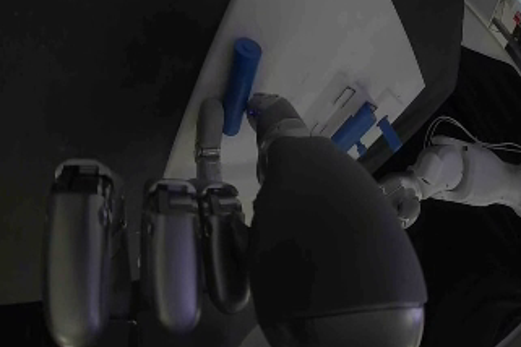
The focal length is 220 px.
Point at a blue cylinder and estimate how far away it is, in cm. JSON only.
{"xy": [245, 59], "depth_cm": 10.7}
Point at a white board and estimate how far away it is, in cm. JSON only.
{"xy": [325, 23], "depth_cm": 12.6}
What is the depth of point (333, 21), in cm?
12.7
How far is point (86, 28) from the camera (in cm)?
7.4
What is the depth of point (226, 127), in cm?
14.4
